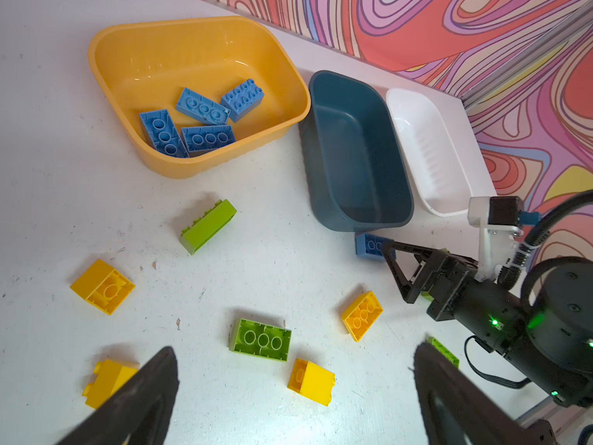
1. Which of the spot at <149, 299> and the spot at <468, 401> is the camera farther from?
The farther one is the spot at <149, 299>.
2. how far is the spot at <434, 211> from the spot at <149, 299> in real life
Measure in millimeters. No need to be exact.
It comes to 422mm.
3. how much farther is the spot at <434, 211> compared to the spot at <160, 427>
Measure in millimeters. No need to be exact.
345mm behind.
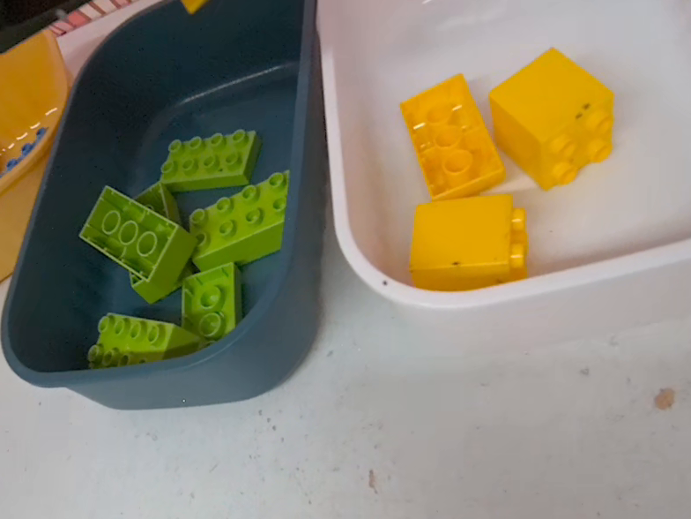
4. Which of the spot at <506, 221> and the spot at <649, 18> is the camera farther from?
The farther one is the spot at <649, 18>.
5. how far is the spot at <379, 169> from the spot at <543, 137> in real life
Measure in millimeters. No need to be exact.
It comes to 82mm.
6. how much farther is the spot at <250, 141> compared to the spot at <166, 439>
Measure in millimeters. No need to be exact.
79mm behind.
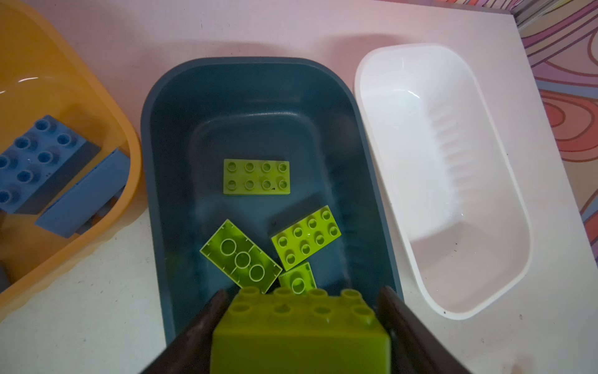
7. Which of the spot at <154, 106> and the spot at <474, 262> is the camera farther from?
The farther one is the spot at <474, 262>.
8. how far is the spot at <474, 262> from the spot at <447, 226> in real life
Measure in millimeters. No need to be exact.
It comes to 46mm.
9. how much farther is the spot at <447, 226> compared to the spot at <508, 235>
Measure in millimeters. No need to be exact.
37mm behind.
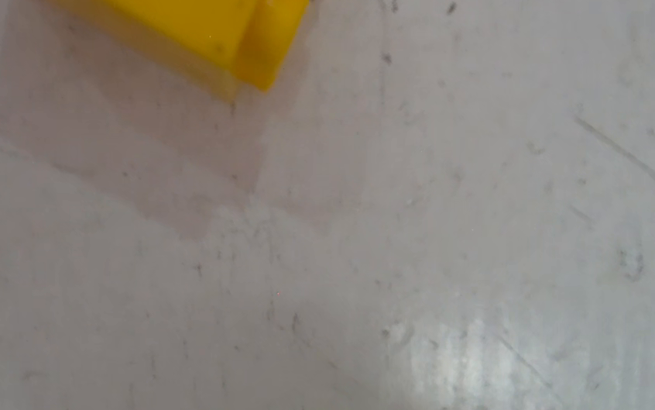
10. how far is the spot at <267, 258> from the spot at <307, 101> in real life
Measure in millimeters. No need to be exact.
It comes to 25mm.
